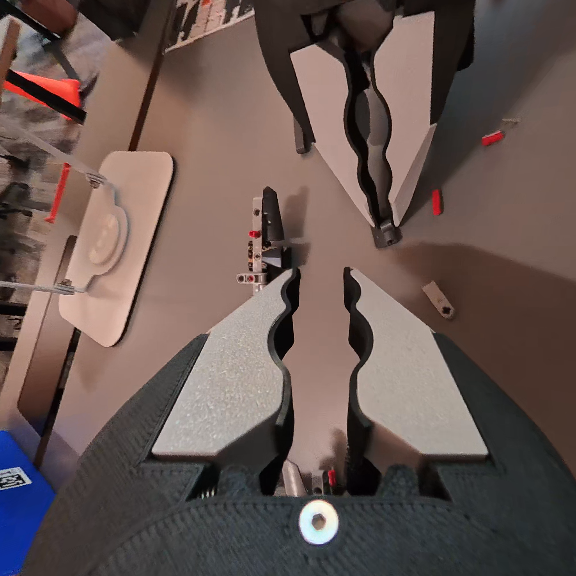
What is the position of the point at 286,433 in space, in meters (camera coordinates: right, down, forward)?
(0.000, 0.035, 0.074)

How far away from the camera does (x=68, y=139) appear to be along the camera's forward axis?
2.929 meters

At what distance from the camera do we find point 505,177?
0.170m

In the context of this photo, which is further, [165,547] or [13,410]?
[13,410]

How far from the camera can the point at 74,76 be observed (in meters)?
3.079

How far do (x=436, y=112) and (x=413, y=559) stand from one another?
6.44 inches

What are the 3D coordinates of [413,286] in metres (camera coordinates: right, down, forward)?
(0.079, -0.001, 0.188)

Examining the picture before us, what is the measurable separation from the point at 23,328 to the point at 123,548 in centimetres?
59.7

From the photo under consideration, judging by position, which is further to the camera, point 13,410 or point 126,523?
point 13,410

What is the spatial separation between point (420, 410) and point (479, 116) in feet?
0.648

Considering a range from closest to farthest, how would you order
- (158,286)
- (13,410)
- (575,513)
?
(575,513), (158,286), (13,410)

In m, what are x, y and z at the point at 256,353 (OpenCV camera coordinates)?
(-0.008, 0.019, 0.088)

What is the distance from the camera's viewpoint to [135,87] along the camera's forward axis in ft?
1.497

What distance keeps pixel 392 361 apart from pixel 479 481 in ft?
0.108

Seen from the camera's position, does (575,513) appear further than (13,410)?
No

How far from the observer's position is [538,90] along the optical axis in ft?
0.554

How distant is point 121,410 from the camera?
0.246ft

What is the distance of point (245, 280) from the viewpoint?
23.8 centimetres

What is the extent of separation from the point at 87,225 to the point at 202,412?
0.460 meters

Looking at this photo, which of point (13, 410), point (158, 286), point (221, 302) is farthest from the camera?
point (13, 410)

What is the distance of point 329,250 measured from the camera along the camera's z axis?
229mm

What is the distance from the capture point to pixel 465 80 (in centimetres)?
19.5

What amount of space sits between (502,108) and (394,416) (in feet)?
0.666
